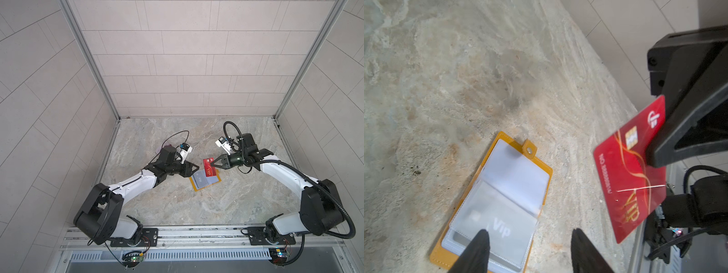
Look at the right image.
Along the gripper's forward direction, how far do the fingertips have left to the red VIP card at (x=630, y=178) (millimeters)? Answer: 22 mm
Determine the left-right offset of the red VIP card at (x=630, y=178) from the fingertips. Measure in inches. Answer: 2.5 in to the right
